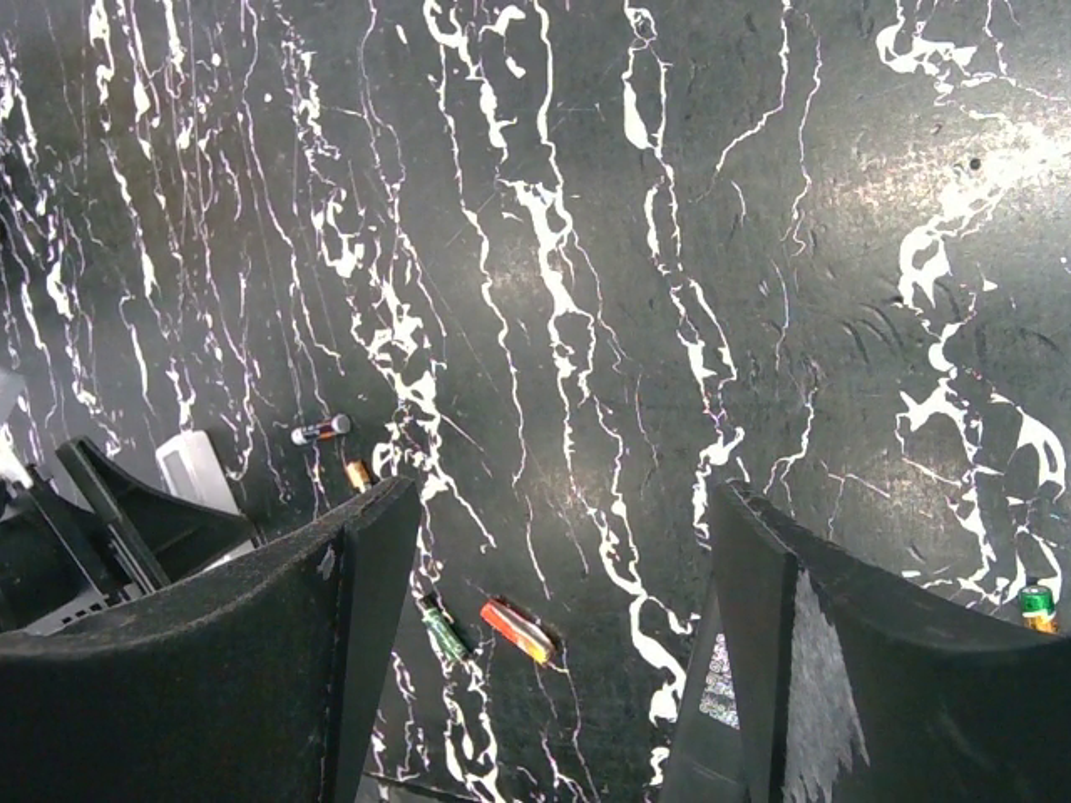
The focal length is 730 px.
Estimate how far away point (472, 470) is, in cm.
37.3
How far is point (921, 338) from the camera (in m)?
0.26
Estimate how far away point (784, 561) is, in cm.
9.7
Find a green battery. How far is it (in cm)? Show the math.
Pixel: (435, 619)
Endpoints: (422, 598), (461, 660)
Span in the image = √((461 − 422)² + (660 − 598)²) = 73 px
True span ≈ 4.1 cm
Depth = focal length × true span ÷ span in the image = 730 × 4.1 ÷ 73 = 41.0 cm
